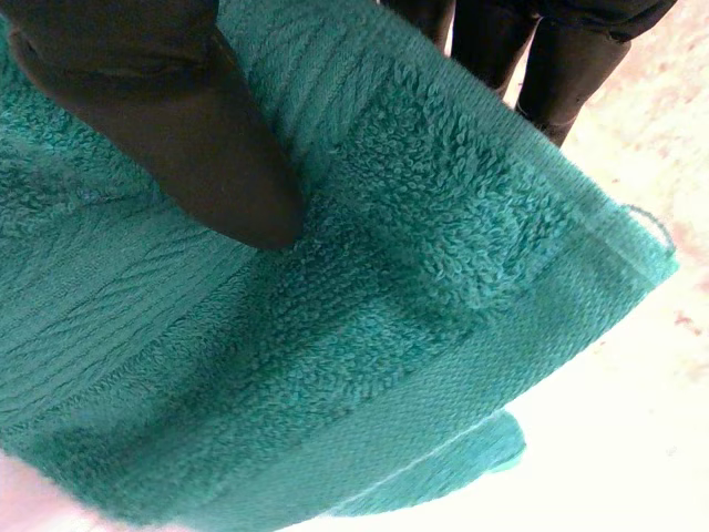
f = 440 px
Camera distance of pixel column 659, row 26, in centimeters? 46.9cm
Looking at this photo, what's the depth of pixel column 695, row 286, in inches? 19.2in
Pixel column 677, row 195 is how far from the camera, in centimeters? 48.4cm
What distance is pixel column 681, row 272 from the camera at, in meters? 0.493m
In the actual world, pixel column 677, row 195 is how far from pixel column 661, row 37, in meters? 0.173m
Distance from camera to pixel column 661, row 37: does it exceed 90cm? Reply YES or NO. NO
